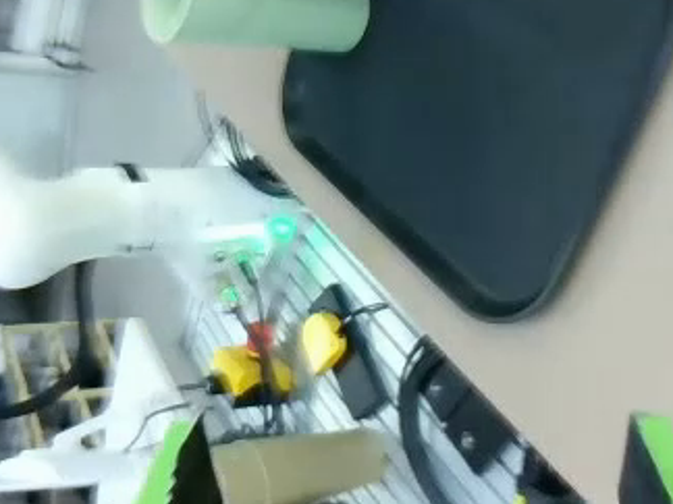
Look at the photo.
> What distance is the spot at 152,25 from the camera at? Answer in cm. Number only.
52.7
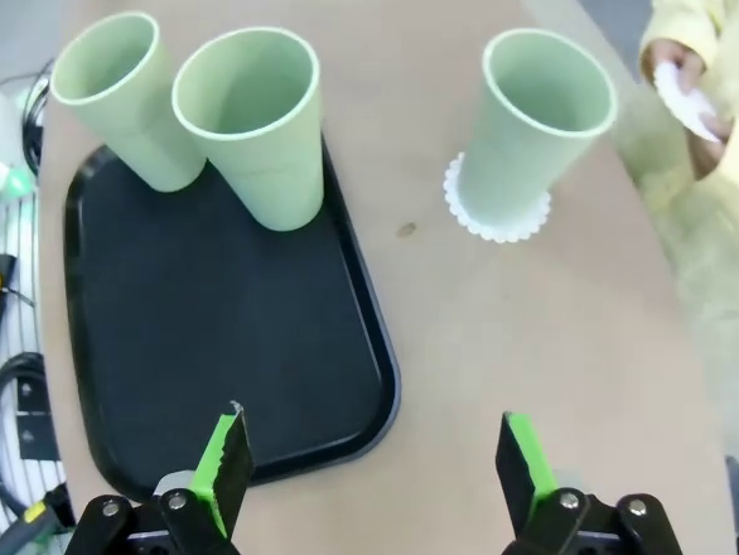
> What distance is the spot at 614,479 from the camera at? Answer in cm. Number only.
32.2
